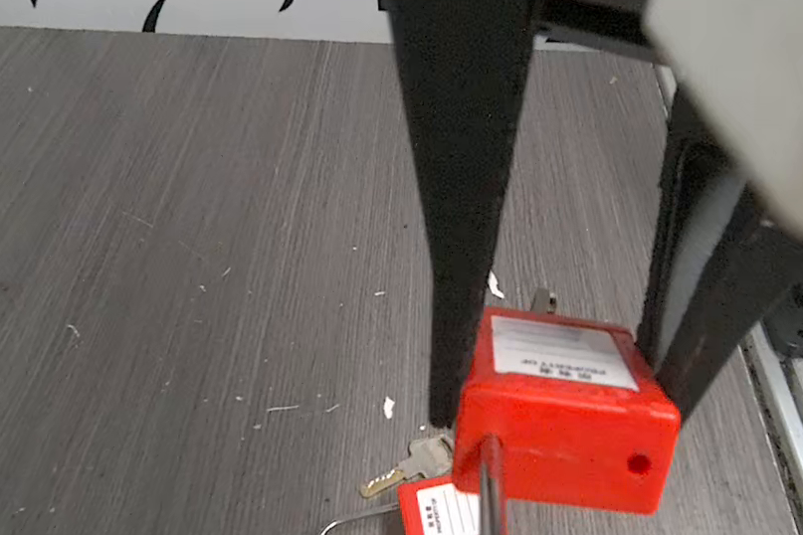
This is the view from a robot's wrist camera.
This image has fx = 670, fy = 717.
Relative to the red padlock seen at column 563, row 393, is steering to the right a move away from or toward it?
Toward.
If this photo were printed on thin paper and viewed from the back against a light, which side would the red padlock be on, left or right?
Left.
